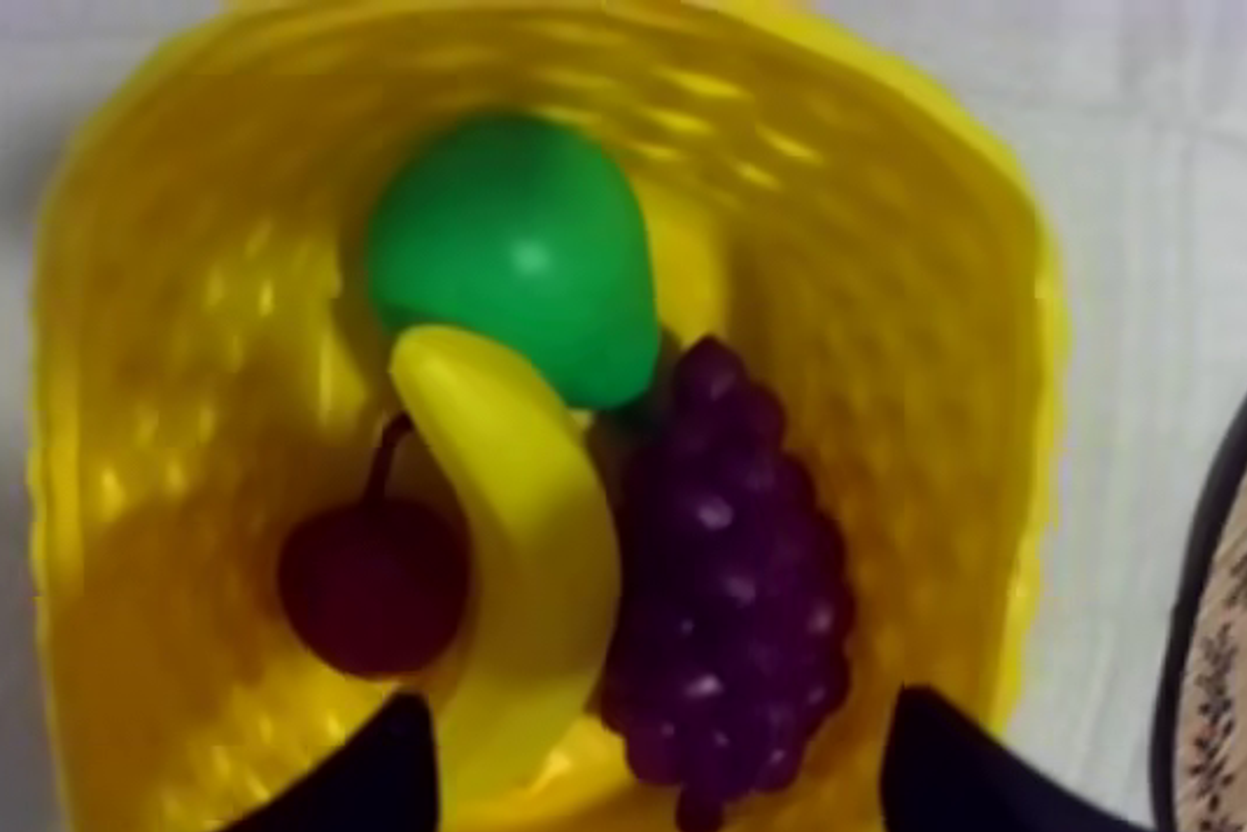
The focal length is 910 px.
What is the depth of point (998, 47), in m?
0.256
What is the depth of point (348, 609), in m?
0.222
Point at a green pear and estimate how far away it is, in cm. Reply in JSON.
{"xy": [516, 245], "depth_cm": 19.3}
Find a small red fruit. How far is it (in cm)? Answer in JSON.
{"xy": [374, 583], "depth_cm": 22.2}
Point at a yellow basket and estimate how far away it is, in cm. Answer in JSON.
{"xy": [166, 283], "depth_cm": 17.3}
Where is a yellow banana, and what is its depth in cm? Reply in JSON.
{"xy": [516, 548], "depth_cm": 19.4}
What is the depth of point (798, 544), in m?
0.218
